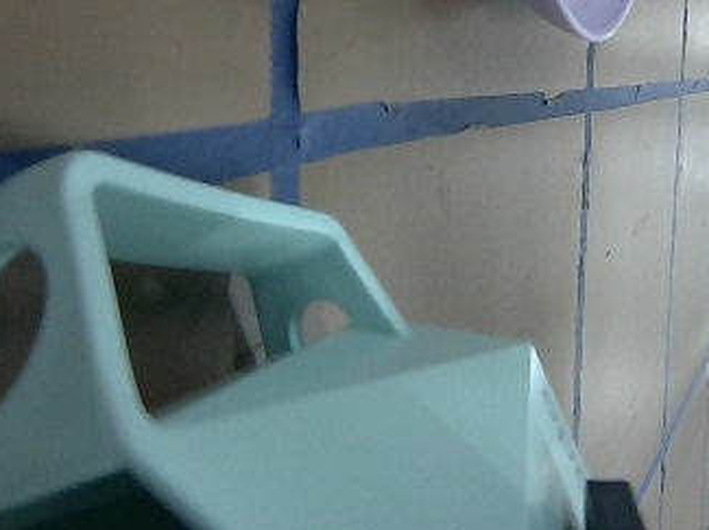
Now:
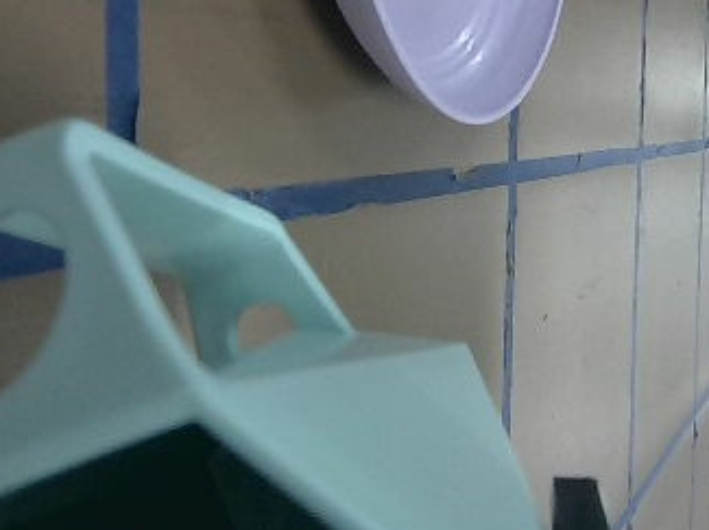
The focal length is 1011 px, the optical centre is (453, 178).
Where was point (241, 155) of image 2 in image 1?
[381, 65]
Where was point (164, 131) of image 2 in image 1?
[320, 32]
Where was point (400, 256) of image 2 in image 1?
[503, 183]
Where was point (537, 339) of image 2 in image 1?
[602, 275]
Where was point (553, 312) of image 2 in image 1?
[614, 248]
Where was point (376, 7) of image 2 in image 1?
out of view
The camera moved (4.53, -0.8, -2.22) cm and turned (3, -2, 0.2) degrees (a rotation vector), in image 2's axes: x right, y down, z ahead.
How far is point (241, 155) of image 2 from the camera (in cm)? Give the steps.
In image 1: (381, 65)
Lens distortion: small
With the camera's turn undone = (381, 65) rotated by (-3, 2, -0.2) degrees = (416, 119)
Shift in x = 416 - 241 = 175 px
Pixels from centre = 416 - 453 = -37 px
Depth = (focal length * move right - pixels from centre * move ahead) / shift = (1011 * 4.53 - (-37) * (-2.22)) / 175 = (4579.83 - 82.14) / 175 = 4497.69 / 175 = 25.7 cm
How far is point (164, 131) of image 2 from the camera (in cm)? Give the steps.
In image 1: (320, 32)
Lens distortion: small
With the camera's turn undone = (320, 32) rotated by (-3, 2, -0.2) degrees = (356, 87)
Shift in x = 356 - 164 = 192 px
Pixels from centre = 356 - 453 = -97 px
Depth = (focal length * move right - pixels from centre * move ahead) / shift = (1011 * 4.53 - (-97) * (-2.22)) / 192 = (4579.83 - 215.34) / 192 = 4364.49 / 192 = 22.7 cm
